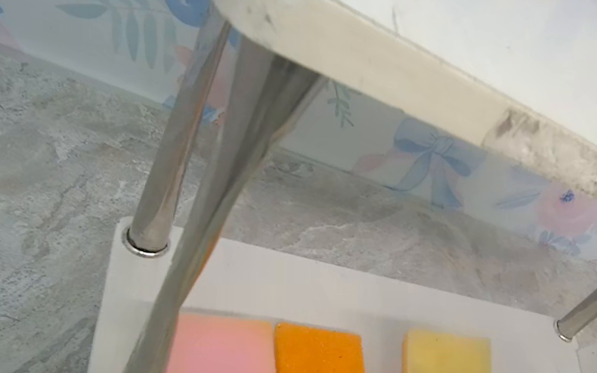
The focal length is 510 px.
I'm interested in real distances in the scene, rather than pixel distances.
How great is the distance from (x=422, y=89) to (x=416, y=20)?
0.017 m

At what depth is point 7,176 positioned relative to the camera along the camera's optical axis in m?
0.499

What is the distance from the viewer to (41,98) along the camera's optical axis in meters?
0.574

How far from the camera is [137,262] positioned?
15.82 inches

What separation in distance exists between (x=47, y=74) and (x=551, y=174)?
555 millimetres

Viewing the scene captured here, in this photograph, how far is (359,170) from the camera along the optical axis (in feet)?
2.343

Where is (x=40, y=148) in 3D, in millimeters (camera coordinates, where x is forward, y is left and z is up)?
(533, 211, 23)

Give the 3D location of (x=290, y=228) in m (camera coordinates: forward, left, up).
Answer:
(0.584, 0.005, -0.045)

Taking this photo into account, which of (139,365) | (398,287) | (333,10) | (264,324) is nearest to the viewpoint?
(333,10)

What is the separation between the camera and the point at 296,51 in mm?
121

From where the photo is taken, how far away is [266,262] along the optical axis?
443 mm

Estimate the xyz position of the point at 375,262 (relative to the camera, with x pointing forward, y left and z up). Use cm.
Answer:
(59.7, -9.1, -8.3)

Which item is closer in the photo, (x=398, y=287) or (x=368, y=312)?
(x=368, y=312)

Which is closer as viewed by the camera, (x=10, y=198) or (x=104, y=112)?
(x=10, y=198)

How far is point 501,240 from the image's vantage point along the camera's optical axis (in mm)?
742

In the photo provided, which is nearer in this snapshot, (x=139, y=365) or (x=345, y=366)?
(x=139, y=365)

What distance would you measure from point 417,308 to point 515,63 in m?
0.356

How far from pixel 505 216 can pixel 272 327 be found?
53.5 cm

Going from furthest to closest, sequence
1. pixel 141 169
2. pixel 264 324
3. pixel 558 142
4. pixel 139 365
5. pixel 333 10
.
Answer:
pixel 141 169 > pixel 264 324 > pixel 139 365 > pixel 558 142 > pixel 333 10

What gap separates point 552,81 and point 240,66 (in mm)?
96

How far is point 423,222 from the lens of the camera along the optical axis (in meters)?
0.691

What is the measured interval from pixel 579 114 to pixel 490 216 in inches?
25.95

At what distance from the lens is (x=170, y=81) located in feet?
2.145
